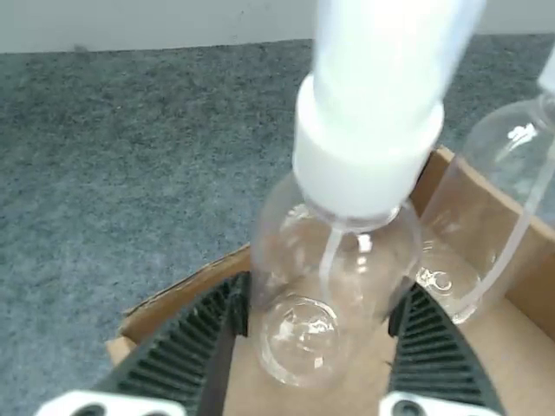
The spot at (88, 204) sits 0.196 metres from the camera.
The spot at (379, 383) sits 0.152 metres from the camera.
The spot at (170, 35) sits 0.272 metres from the camera.
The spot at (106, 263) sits 0.178 metres from the camera.
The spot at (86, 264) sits 0.177 metres from the camera.
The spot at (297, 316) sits 0.102 metres from the camera.
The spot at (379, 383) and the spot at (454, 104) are 0.185 metres apart.
